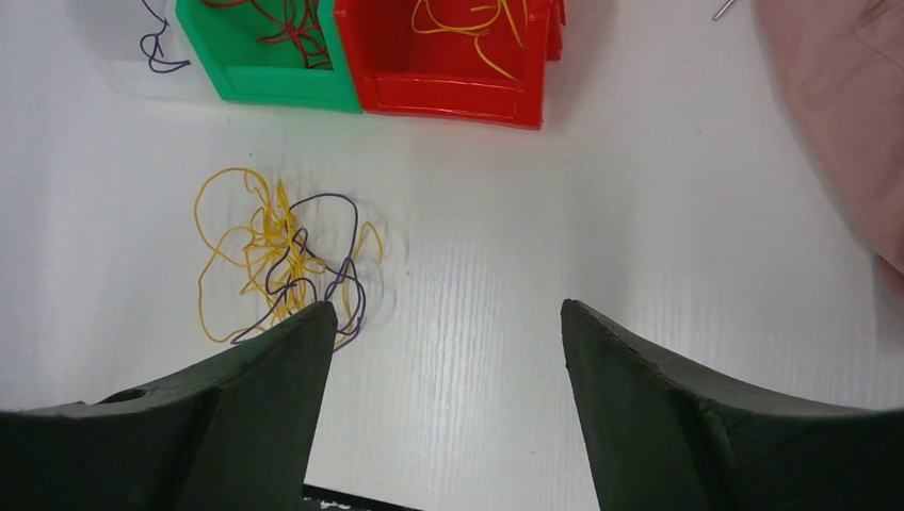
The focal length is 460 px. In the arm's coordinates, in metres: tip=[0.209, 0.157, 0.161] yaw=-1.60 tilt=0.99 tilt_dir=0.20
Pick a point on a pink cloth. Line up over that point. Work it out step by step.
Pink cloth: pixel (833, 37)
Where the gripper would land: (527, 297)
Offset right in the image ≈ 0.159 m
Offset up in the image ≈ 0.134 m
Image right, in the arm's axes = (cos(yaw), sin(yaw)) = (cos(-1.60), sin(-1.60)) = (-0.029, -1.000)
Image up, in the arm's axes = (-sin(yaw), cos(yaw)) = (1.000, -0.029)
Move = offset right · image right + offset up · image up = 0.159 · (-0.029, -1.000) + 0.134 · (1.000, -0.029) = (0.129, -0.163) m
Target = tip + move = (0.209, 0.157) + (0.129, -0.163) = (0.338, -0.006) m
Distance to move = √(0.129² + (-0.163)²) = 0.208 m
Lined up to begin with (within 0.02 m)? 0.208 ≥ 0.02, so no
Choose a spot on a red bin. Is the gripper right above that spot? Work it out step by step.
Red bin: pixel (456, 91)
Where the gripper would land: (527, 297)
Offset right in the image ≈ -0.034 m
Offset up in the image ≈ 0.123 m
Image right, in the arm's axes = (cos(yaw), sin(yaw)) = (cos(-1.60), sin(-1.60)) = (-0.029, -1.000)
Image up, in the arm's axes = (-sin(yaw), cos(yaw)) = (1.000, -0.029)
Move = offset right · image right + offset up · image up = -0.034 · (-0.029, -1.000) + 0.123 · (1.000, -0.029) = (0.124, 0.030) m
Target = tip + move = (0.209, 0.157) + (0.124, 0.030) = (0.333, 0.187) m
Distance to move = √(0.124² + 0.030²) = 0.128 m
Lined up (within 0.02 m)? 0.128 ≥ 0.02, so no
